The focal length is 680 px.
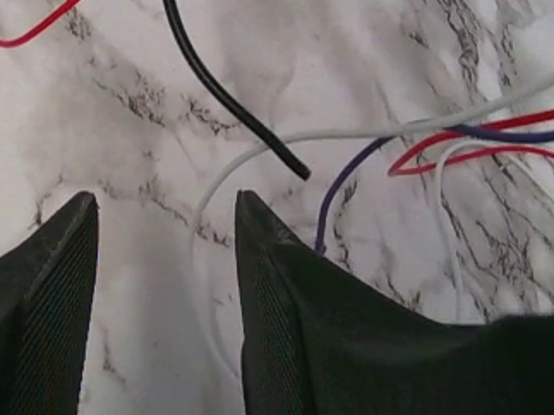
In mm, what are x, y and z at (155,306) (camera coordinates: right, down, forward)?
(-34, 28, 190)

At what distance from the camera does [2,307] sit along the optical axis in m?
0.082

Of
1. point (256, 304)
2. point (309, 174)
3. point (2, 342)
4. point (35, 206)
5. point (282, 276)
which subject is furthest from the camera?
point (309, 174)

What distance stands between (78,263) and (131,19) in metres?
0.110

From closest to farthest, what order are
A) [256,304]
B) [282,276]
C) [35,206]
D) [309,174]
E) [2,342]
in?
[2,342], [282,276], [256,304], [35,206], [309,174]

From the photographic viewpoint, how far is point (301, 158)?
8.47 inches

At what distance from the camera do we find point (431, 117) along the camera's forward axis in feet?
0.774

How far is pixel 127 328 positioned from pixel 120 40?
0.281 ft

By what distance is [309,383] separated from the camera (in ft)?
0.251

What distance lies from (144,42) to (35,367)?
0.454ft

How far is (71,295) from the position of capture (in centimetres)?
11.0

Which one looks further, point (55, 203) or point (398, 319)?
point (55, 203)

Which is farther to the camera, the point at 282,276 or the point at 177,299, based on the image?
the point at 177,299

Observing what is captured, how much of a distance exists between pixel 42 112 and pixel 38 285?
0.109m

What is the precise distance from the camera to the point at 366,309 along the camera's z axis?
0.090 metres

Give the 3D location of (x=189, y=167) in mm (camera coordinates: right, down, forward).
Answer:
(-26, -12, 201)

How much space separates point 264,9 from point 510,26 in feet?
0.316

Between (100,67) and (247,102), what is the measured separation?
0.047 metres

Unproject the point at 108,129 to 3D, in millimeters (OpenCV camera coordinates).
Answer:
(-50, -23, 193)

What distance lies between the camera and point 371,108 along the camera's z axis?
0.747ft

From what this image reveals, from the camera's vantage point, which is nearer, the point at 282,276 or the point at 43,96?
the point at 282,276

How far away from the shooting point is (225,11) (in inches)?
8.42

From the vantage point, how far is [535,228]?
243mm
